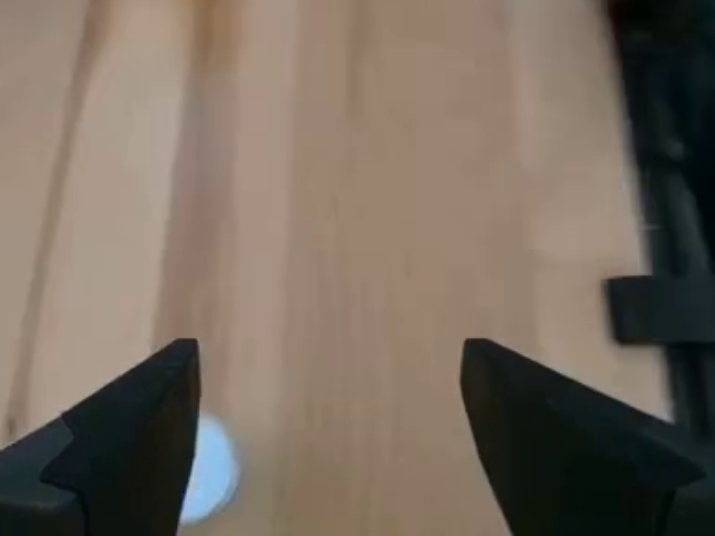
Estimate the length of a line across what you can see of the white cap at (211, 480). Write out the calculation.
Real size ≈ 2.8 cm
Edges: (205, 516), (223, 425)
Apparent size = √((223 − 205)² + (516 − 425)²) = 93 px
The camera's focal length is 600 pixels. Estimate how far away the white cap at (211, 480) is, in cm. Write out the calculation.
Distance = focal length × real size ÷ apparent size = 600 × 2.8 ÷ 93 = 18.1 cm
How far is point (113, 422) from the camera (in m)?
0.07
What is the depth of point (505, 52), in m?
0.26
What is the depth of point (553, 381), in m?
0.08
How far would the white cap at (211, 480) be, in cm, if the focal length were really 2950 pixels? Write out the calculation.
Distance = focal length × real size ÷ apparent size = 2950 × 2.8 ÷ 93 = 88.8 cm
